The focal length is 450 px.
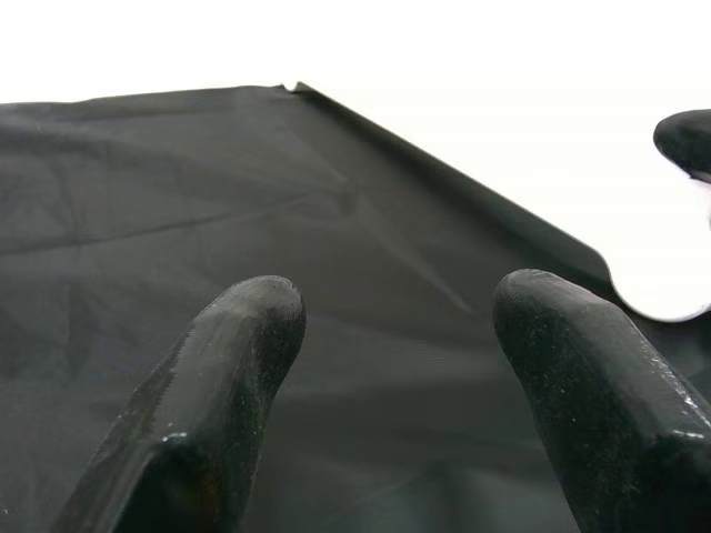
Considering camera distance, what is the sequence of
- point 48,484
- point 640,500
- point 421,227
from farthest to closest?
point 421,227
point 48,484
point 640,500

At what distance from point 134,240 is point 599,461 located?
27.7cm

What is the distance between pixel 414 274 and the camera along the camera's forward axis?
0.26 meters

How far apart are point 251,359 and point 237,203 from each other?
270mm

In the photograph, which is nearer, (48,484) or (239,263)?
(48,484)

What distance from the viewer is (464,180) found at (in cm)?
33.2

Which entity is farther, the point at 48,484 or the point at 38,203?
the point at 38,203

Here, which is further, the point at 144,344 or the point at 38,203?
the point at 38,203

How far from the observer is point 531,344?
84 mm

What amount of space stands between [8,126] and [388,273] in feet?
1.32

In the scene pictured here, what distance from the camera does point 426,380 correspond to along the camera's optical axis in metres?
0.19

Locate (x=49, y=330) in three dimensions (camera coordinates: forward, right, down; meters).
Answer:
(0.210, -0.145, 0.030)

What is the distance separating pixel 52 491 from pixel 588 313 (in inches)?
6.77

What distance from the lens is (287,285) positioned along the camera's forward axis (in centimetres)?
9.5

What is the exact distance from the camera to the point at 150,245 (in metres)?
0.27

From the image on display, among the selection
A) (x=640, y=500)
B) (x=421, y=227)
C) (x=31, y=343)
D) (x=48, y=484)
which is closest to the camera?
(x=640, y=500)

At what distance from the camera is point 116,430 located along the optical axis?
58mm

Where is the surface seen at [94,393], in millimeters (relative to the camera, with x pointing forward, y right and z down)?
(182, -107, 52)

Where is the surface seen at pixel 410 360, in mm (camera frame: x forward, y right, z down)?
(202, 23, 43)

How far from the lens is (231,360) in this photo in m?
0.06

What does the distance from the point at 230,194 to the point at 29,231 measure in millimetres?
127

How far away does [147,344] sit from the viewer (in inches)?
8.05
